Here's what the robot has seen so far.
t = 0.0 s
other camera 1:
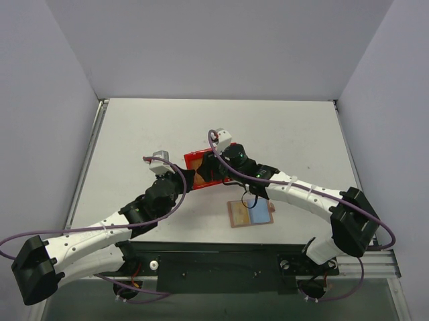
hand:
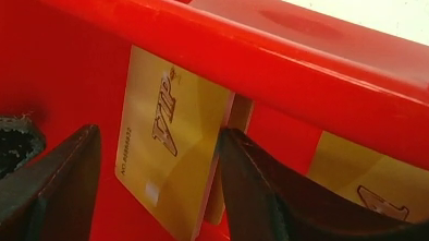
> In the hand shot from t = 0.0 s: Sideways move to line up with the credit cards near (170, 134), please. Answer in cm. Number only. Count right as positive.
0.4
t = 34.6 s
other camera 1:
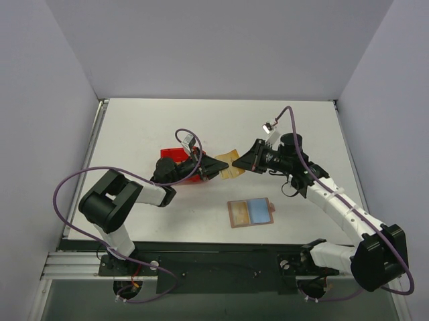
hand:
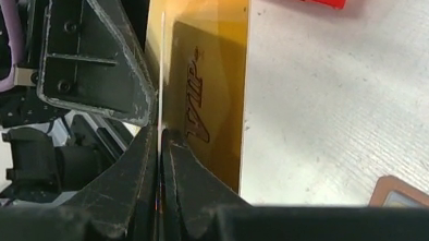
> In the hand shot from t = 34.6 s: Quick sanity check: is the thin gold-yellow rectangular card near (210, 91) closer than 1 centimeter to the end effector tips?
No.
